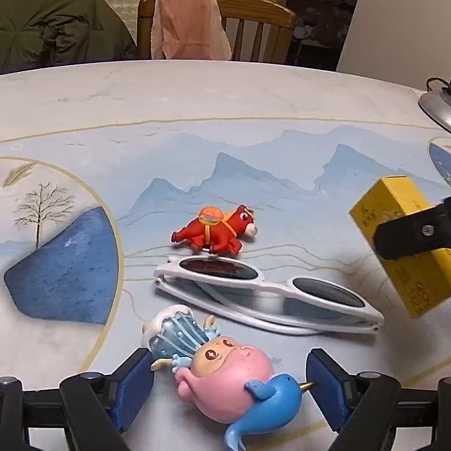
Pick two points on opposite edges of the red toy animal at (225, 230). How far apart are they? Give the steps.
Actual size: about 5.3 cm
Opposite edges: (172, 233), (256, 229)
Size in pixels = sqrt((256 - 172)^2 + (233 - 229)^2) = 84 px
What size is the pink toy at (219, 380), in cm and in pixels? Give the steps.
Actual size: about 2.9 cm
Opposite edges: (199, 409), (244, 345)
Size in pixels = sqrt((244 - 199)^2 + (409 - 345)^2) = 78 px
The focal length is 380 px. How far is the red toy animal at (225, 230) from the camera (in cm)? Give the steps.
Depth = focal length * actual size / size in pixels = 380 * 5.3 / 84 = 24.0 cm
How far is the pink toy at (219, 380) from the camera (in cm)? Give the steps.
Depth = focal length * actual size / size in pixels = 380 * 2.9 / 78 = 14.1 cm
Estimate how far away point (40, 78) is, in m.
0.38
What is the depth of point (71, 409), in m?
0.08
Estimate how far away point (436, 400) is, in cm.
8.3
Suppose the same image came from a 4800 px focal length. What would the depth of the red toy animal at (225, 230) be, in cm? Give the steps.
Depth = focal length * actual size / size in pixels = 4800 * 5.3 / 84 = 302.9 cm
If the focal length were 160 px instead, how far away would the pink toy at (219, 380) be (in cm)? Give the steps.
Depth = focal length * actual size / size in pixels = 160 * 2.9 / 78 = 5.9 cm
